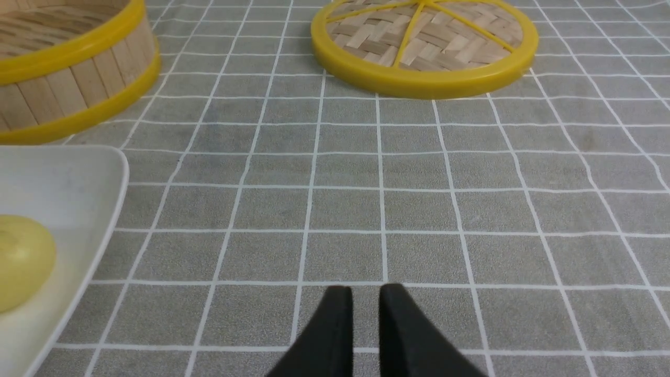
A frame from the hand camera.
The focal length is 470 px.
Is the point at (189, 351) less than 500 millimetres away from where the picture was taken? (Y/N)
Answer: Y
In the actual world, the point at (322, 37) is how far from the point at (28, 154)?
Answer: 271 millimetres
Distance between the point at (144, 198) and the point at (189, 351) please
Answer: 128 millimetres
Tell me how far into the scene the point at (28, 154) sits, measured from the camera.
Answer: 332 millimetres
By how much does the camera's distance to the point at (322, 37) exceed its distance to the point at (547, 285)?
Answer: 199 millimetres
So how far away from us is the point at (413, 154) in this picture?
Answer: 358 millimetres
